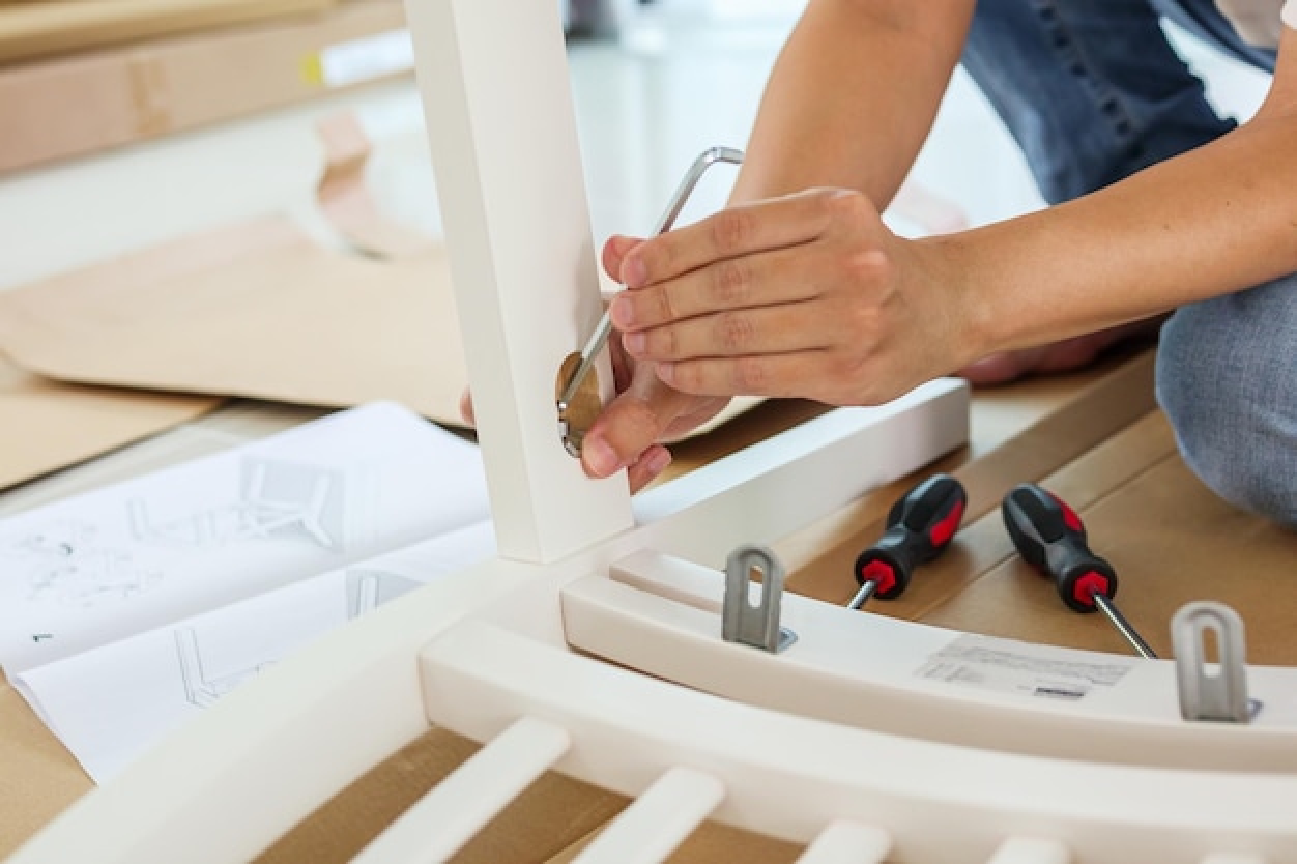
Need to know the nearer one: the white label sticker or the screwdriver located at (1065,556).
The white label sticker
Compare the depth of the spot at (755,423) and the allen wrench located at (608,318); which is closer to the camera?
The allen wrench located at (608,318)
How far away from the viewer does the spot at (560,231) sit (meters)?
1.28 metres
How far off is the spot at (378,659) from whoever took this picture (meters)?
1.21 metres
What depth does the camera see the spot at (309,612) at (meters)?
1.42 metres
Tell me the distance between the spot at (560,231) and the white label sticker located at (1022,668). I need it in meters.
0.31 metres
